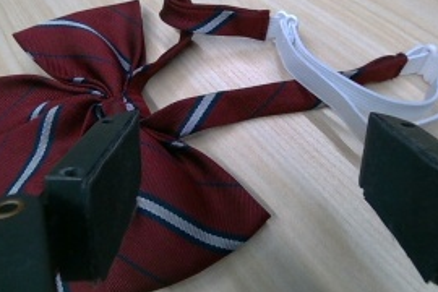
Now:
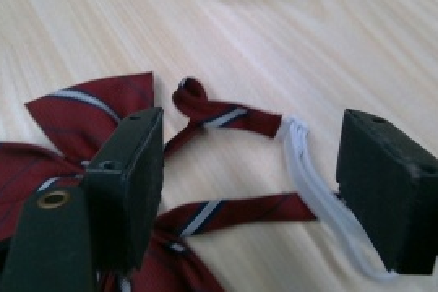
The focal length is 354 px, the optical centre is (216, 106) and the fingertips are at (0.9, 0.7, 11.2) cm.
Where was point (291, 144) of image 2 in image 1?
[282, 35]
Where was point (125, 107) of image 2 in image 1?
[114, 32]
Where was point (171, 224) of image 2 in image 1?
[168, 124]
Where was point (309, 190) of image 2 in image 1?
[306, 74]
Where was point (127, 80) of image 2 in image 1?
[113, 8]
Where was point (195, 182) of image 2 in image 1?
[188, 88]
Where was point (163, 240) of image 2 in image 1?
[162, 139]
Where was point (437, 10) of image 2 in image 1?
out of view
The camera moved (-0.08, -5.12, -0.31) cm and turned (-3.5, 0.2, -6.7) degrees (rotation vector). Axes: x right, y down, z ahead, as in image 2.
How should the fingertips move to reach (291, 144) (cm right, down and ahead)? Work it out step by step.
Same point in image 1: (282, 35)
Lens distortion: small
Corrected for the turn = (282, 35) rotated by (3.5, -0.2, 6.7) degrees = (291, 21)
Shift in y = 21 - 144 = -123 px
Pixels from centre = 21 - 106 = -85 px
Depth = (focal length * move down - pixels from centre * move ahead) / shift = (354 * (-5.12) - (-85) * (-0.31)) / (-123) = (-1812.48 - 26.35) / (-123) = -1838.83 / (-123) = 14.9 cm
Right of the camera = (x - centre x) * depth / focal length = (291 - 216) * 14.9 / 354 = 3.2 cm
Down from the camera = (y - centre y) * depth / focal length = (144 - 106) * 14.9 / 354 = 1.6 cm
From the fingertips = (right, down, depth) - fingertips = (3.2, 1.6, 14.9) - (0.9, 0.7, 11.2) = (2.3, 0.9, 3.7) cm
Between the fingers? no
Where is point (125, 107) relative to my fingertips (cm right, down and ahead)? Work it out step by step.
Same point in image 1: (114, 32)
Lens distortion: small
Corrected for the turn = (114, 32) rotated by (3.5, -0.2, 6.7) degrees = (122, -3)
Shift in y = -3 - 107 = -110 px
Pixels from centre = -3 - 106 = -109 px
Depth = (focal length * move down - pixels from centre * move ahead) / shift = (354 * (-5.12) - (-109) * (-0.31)) / (-110) = (-1812.48 - 33.79) / (-110) = -1846.27 / (-110) = 16.8 cm
Right of the camera = (x - centre x) * depth / focal length = (125 - 216) * 16.8 / 354 = -4.3 cm
Down from the camera = (y - centre y) * depth / focal length = (107 - 106) * 16.8 / 354 = 0.0 cm
From the fingertips = (right, down, depth) - fingertips = (-4.3, 0.0, 16.8) - (0.9, 0.7, 11.2) = (-5.2, -0.7, 5.6) cm
Between the fingers? no
